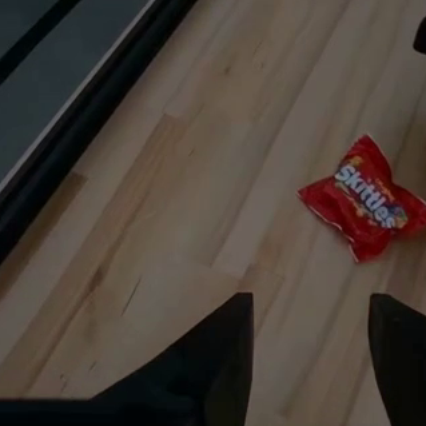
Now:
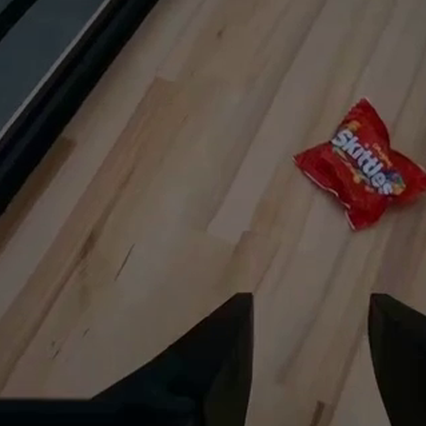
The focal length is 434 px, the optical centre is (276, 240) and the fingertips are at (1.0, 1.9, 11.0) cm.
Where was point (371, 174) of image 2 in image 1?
[374, 208]
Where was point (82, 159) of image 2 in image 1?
[91, 195]
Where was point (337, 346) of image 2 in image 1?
[341, 379]
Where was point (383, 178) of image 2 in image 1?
[386, 212]
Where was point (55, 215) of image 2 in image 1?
[64, 251]
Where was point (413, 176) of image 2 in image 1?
[415, 210]
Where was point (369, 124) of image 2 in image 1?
[371, 160]
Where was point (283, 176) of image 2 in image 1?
[287, 211]
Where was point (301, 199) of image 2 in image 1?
[305, 233]
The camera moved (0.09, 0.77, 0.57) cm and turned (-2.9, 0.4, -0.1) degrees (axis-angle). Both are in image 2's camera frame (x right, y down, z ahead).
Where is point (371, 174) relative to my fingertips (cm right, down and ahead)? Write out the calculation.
Same point in image 1: (374, 208)
Lens distortion: small
Corrected for the turn = (374, 208) rotated by (2.9, -0.4, 0.1) degrees = (371, 186)
Shift in y = 186 - 174 = 12 px
Pixels from centre = 186 - 240 = -54 px
Depth = (focal length * move down - pixels from centre * move ahead) / shift = (434 * 0.77 - (-54) * 0.57) / 12 = (334.18 - (-30.78)) / 12 = 364.96 / 12 = 30.4 cm
Right of the camera = (x - centre x) * depth / focal length = (371 - 276) * 30.4 / 434 = 6.7 cm
Down from the camera = (y - centre y) * depth / focal length = (174 - 240) * 30.4 / 434 = -4.6 cm
Offset = (right, down, depth) - fingertips = (6.7, -4.6, 30.4) - (1.0, 1.9, 11.0) = (5.7, -6.5, 19.4) cm
Is that point where the fingertips would close? no
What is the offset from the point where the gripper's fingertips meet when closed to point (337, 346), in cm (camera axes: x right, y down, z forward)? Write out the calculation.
Same point in image 1: (341, 379)
Lens distortion: small
Corrected for the turn = (341, 379) rotated by (2.9, -0.4, 0.1) degrees = (337, 355)
Shift in y = 355 - 346 = 9 px, too small to triangulate
Depth by eye ≈ 26.6 cm
Right of the camera = (x - centre x) * depth / focal length = (337 - 276) * 26.6 / 434 = 3.7 cm
Down from the camera = (y - centre y) * depth / focal length = (346 - 240) * 26.6 / 434 = 6.5 cm
Offset = (right, down, depth) - fingertips = (3.7, 6.5, 26.6) - (1.0, 1.9, 11.0) = (2.7, 4.6, 15.6) cm
Is that point where the fingertips would close? no
